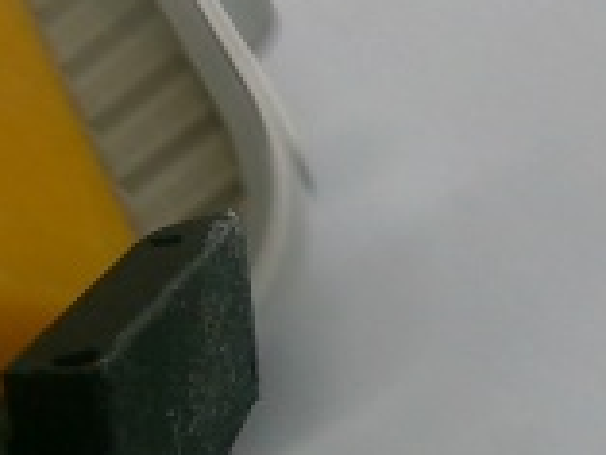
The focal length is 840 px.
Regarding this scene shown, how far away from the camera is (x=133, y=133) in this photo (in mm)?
196

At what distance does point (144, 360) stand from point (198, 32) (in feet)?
0.400

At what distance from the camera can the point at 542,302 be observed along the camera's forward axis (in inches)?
8.23

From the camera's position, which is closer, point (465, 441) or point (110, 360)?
point (110, 360)

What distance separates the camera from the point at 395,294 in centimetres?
21.2

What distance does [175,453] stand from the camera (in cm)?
9.0

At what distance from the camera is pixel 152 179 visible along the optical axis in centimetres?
19.1

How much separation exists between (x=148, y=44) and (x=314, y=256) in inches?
2.46

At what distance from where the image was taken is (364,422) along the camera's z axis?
197 mm

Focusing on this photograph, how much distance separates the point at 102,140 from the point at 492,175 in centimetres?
9.9

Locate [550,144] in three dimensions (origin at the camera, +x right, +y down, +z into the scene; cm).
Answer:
(7.0, -2.4, 23.2)

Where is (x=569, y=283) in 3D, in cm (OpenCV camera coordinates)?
(6.9, 1.4, 21.1)

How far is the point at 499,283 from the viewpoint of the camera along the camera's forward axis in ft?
0.696

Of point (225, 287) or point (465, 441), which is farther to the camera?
point (465, 441)

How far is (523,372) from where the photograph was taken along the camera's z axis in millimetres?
201

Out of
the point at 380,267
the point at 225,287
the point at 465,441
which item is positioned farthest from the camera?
the point at 380,267

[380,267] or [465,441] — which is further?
[380,267]

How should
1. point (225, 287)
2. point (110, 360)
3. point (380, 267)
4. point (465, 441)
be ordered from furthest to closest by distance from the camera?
point (380, 267), point (465, 441), point (225, 287), point (110, 360)

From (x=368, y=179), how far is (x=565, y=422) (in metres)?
0.083

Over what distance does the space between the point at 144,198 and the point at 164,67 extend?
0.103ft

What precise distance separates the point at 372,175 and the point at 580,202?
0.058 meters

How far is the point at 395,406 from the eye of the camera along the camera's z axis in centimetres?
19.8

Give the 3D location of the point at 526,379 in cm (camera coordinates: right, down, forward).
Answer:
(5.5, 3.8, 19.9)
